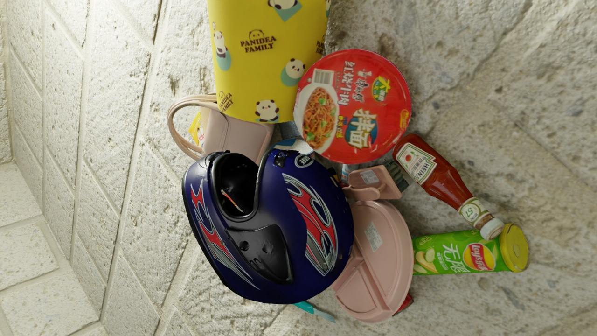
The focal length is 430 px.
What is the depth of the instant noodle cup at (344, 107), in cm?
73.2
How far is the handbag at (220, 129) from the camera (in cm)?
95.4
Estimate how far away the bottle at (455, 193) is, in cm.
66.1
